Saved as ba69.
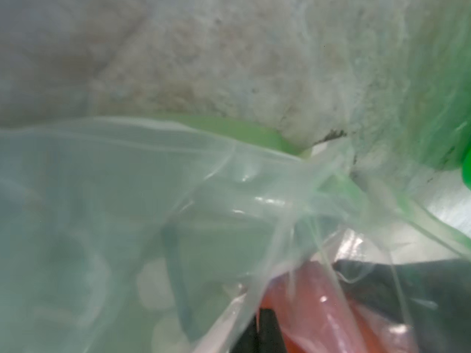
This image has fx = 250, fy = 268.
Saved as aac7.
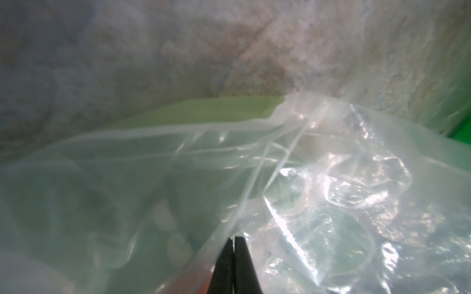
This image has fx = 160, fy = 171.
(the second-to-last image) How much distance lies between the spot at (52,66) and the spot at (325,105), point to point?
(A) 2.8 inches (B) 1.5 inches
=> (A) 2.8 inches
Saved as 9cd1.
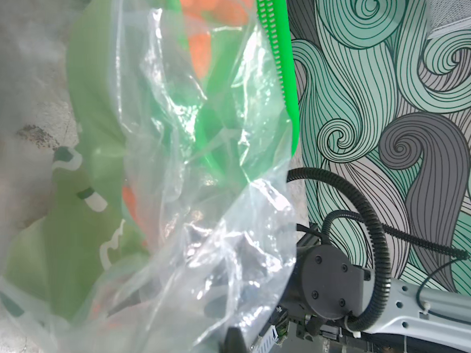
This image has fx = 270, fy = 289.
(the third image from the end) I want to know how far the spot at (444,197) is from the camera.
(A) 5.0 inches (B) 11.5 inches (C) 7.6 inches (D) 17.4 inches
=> (C) 7.6 inches
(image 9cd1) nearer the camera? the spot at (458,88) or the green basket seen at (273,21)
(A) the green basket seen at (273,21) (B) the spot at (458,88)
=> (A) the green basket seen at (273,21)
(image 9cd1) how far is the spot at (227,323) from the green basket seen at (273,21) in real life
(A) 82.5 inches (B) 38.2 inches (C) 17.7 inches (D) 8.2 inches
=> (C) 17.7 inches
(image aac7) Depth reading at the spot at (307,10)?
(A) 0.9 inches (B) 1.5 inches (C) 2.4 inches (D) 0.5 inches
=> (C) 2.4 inches
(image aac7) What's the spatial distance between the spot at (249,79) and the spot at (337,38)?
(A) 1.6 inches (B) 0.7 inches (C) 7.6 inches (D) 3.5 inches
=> (A) 1.6 inches
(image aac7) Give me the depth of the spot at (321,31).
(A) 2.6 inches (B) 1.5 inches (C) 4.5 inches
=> (A) 2.6 inches
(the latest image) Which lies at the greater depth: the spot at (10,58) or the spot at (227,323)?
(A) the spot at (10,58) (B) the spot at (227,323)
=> (A) the spot at (10,58)
